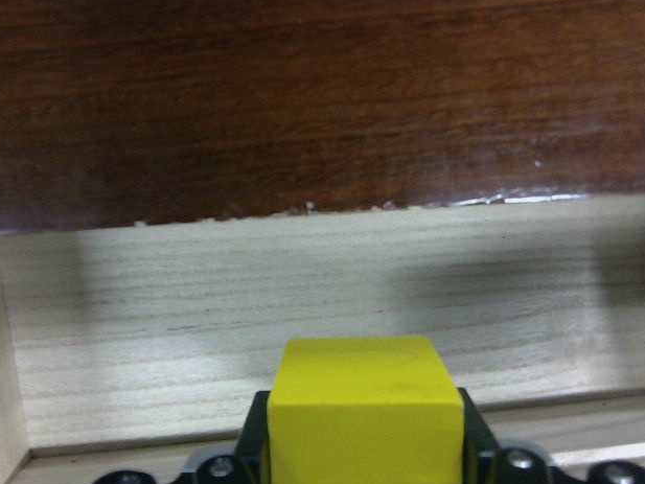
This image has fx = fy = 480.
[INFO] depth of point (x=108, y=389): 22.4 centimetres
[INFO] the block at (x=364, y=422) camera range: 12.6 centimetres
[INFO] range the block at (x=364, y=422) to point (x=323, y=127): 7.9 centimetres
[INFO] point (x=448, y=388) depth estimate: 13.2 centimetres
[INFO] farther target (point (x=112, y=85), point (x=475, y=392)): Point (x=475, y=392)
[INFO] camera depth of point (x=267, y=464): 12.7 centimetres
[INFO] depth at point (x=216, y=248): 22.0 centimetres
